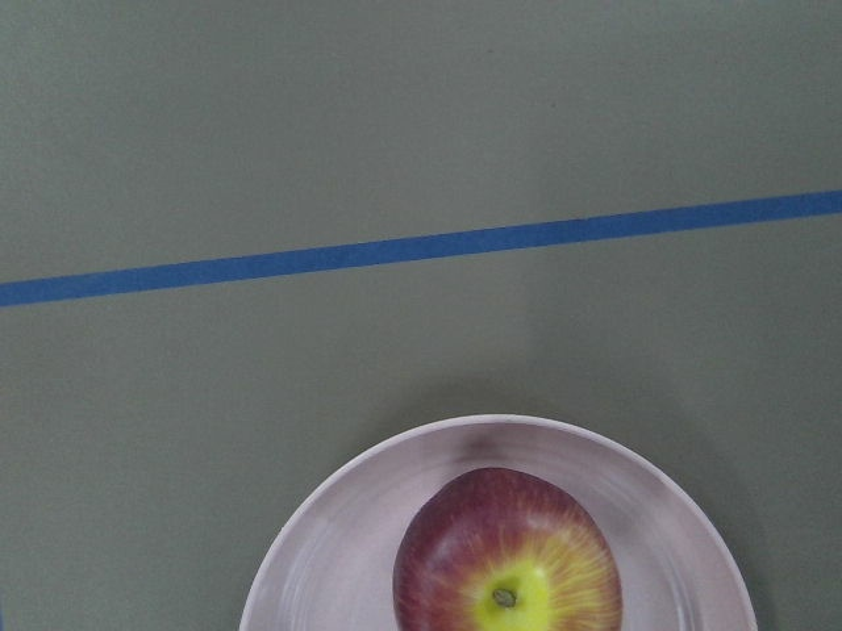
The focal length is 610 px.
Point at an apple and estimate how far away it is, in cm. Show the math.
Pixel: (501, 552)
Edges: (399, 549), (609, 549)
Apparent span = 609 − 399 = 210 px
Actual span ≈ 7.0 cm
Distance = focal length × actual span ÷ apparent span = 610 × 7.0 ÷ 210 = 20.3 cm
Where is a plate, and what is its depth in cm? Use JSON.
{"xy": [322, 579], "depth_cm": 25.0}
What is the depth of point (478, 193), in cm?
26.5
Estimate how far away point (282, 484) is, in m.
0.262
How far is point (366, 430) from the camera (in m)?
0.262
